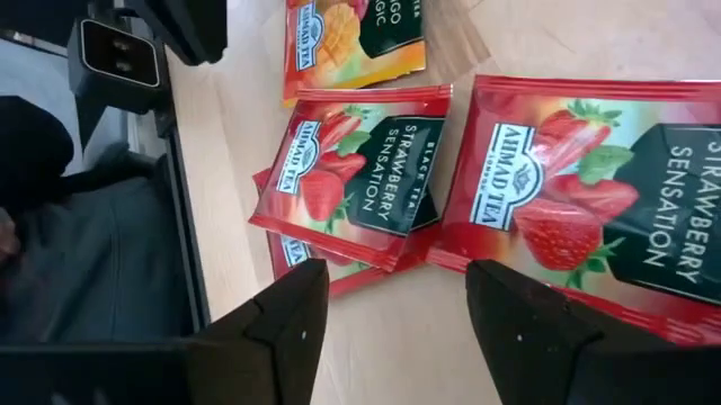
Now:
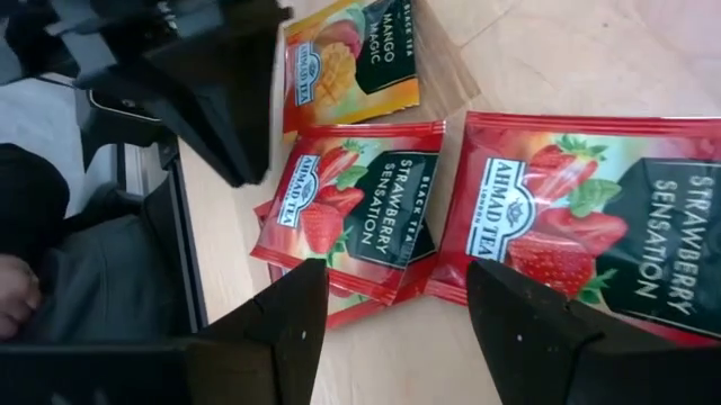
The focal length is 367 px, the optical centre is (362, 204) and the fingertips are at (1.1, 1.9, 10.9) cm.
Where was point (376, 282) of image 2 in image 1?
[377, 250]
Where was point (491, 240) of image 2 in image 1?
[496, 207]
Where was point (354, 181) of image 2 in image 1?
[356, 147]
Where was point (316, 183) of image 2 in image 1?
[316, 150]
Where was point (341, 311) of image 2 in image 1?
[341, 279]
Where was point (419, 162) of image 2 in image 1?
[424, 127]
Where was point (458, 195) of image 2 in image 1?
[463, 162]
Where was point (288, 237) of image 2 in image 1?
[288, 204]
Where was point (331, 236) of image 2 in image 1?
[332, 203]
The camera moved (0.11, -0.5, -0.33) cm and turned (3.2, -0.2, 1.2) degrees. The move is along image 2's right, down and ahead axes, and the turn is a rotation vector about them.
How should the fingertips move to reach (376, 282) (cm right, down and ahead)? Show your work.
In image 1: (377, 250)
Lens distortion: small, but the shift is too small to rely on once the turn is undone
Depth ≈ 12.7 cm
Right of the camera = (x - centre x) · depth / focal length = (376 - 362) · 12.7 / 367 = 0.5 cm
Down from the camera = (y - centre y) · depth / focal length = (282 - 204) · 12.7 / 367 = 2.7 cm
Offset = (right, down, depth) - fingertips = (0.5, 2.7, 12.7) - (1.1, 1.9, 10.9) = (-0.6, 0.8, 1.8) cm
Between the fingers? maybe
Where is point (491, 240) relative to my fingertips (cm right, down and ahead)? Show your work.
In image 1: (496, 207)
Lens distortion: small
Without the rotation = (496, 207) rotated by (-3.2, 0.2, -1.2) degrees = (498, 225)
Disparity in y = 225 - 240 = -15 px
Pixels from centre = 225 - 204 = 21 px
Depth = (focal length · move down - pixels from centre · move ahead) / disparity = (367 · (-0.5) - 21 · (-0.33)) / (-15) = (-183.5 - (-6.93)) / (-15) = -176.57 / (-15) = 11.8 cm
Right of the camera = (x - centre x) · depth / focal length = (491 - 362) · 11.8 / 367 = 4.1 cm
Down from the camera = (y - centre y) · depth / focal length = (240 - 204) · 11.8 / 367 = 1.2 cm
Offset = (right, down, depth) - fingertips = (4.1, 1.2, 11.8) - (1.1, 1.9, 10.9) = (3.0, -0.7, 0.9) cm
Between the fingers? maybe
